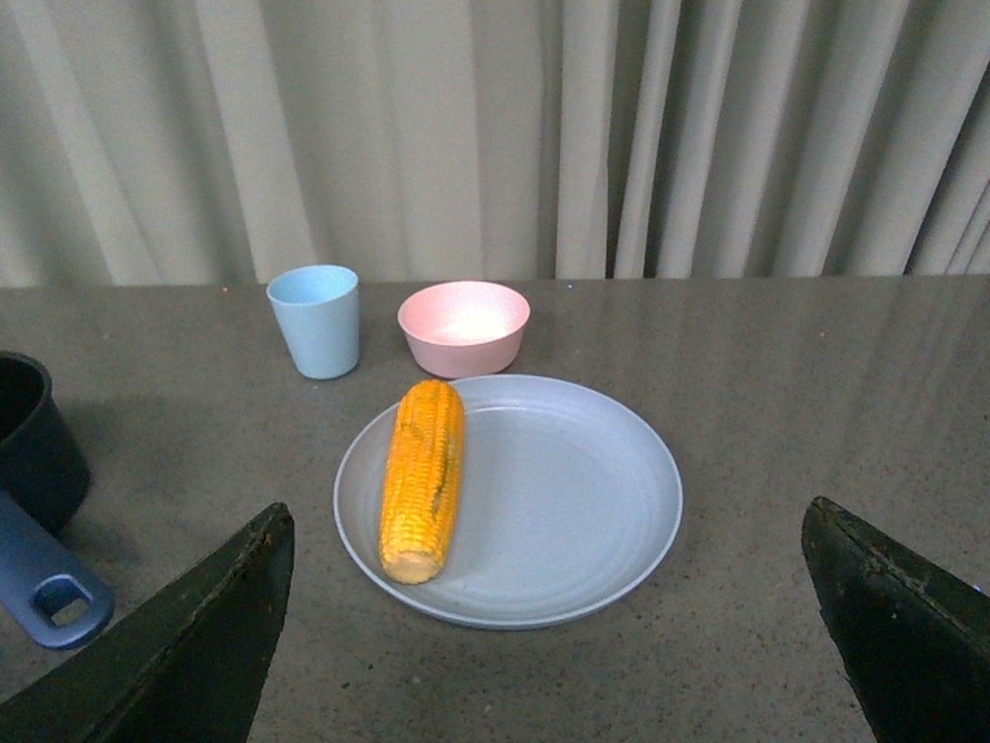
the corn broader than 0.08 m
no
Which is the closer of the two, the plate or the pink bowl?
plate
